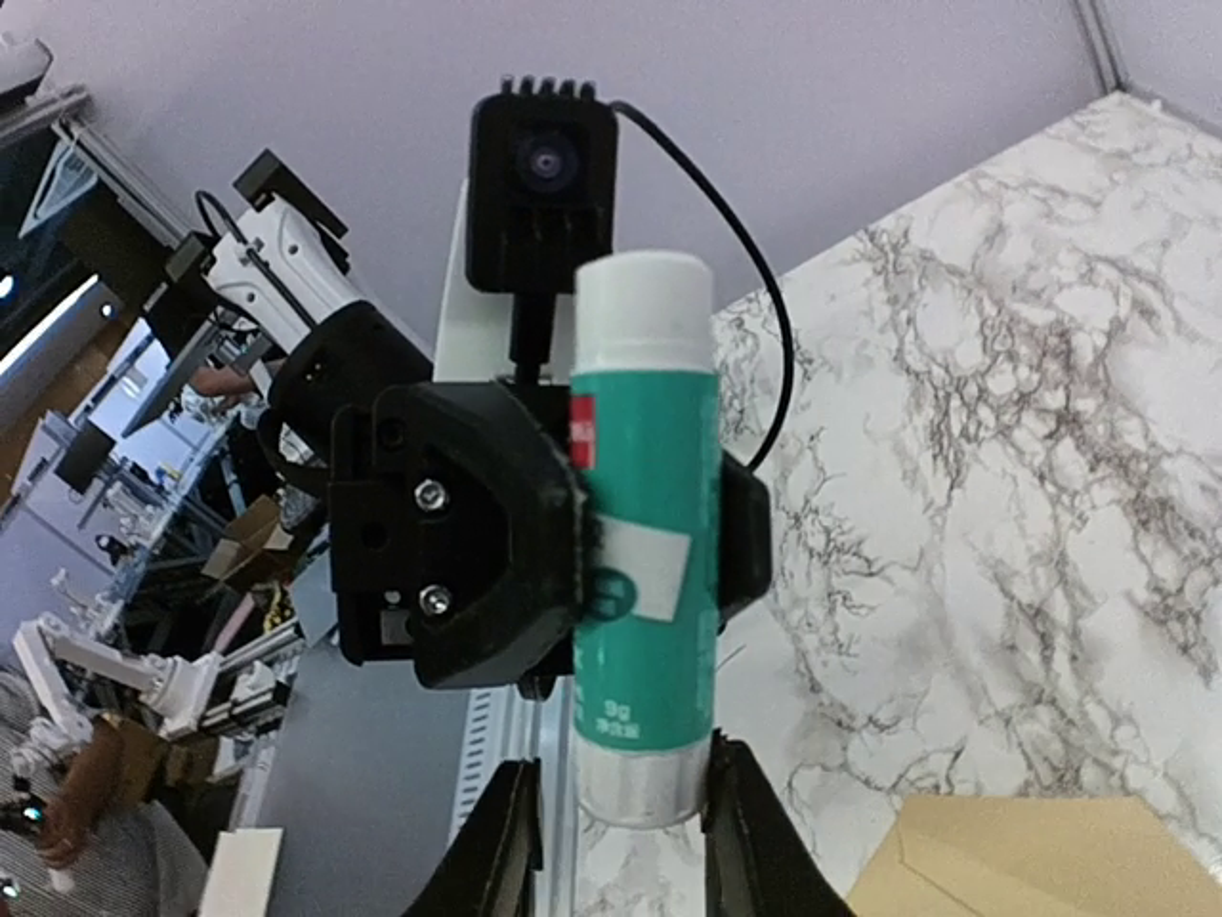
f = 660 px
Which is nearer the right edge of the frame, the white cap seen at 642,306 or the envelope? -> the envelope
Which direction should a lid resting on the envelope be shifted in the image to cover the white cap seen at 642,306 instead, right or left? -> left
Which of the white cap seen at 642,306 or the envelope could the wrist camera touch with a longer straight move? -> the envelope
